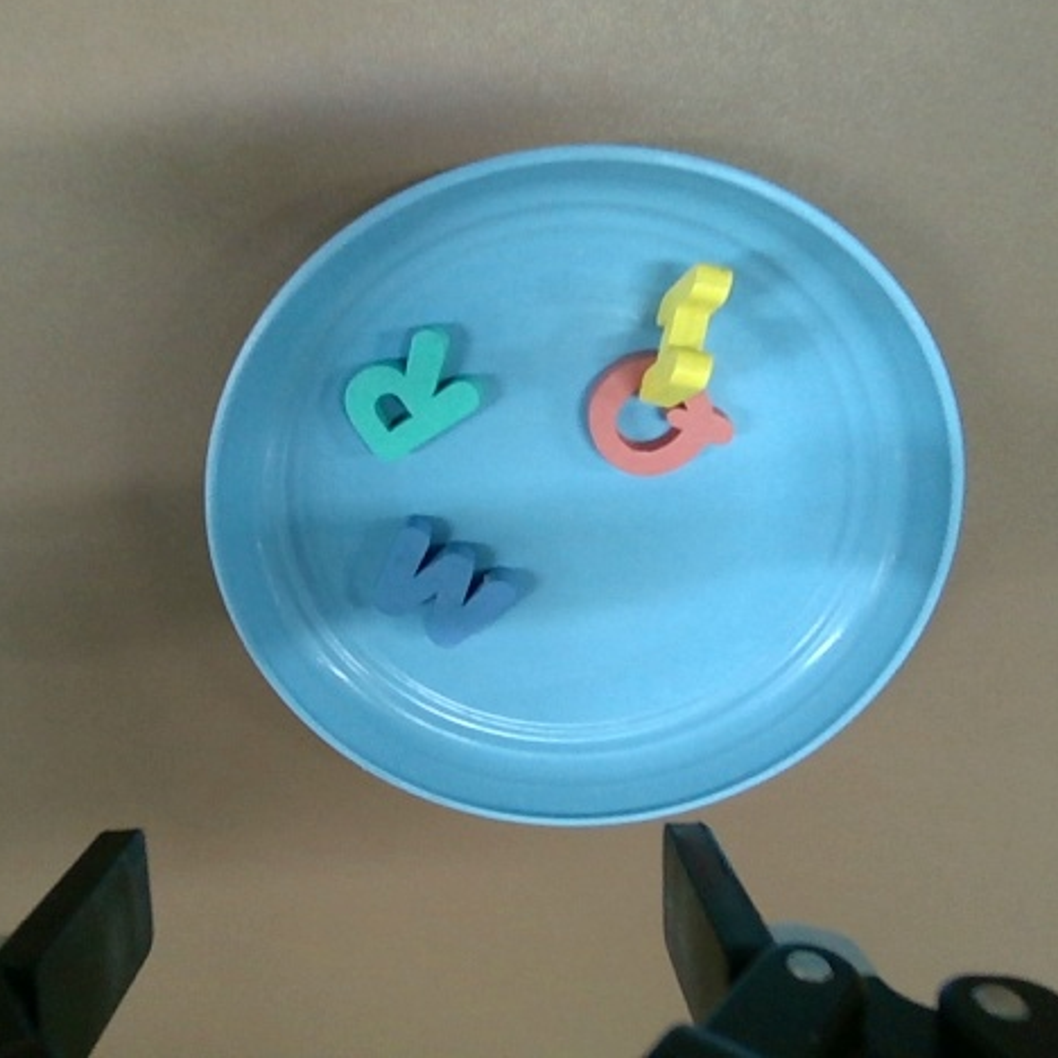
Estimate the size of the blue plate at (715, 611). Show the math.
Actual size ≈ 19.3 cm
Edges: (206, 484), (961, 484)
Size in the image = 961 − 206 = 755 px
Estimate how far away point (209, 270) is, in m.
0.230
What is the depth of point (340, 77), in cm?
20.9
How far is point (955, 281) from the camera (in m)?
0.222
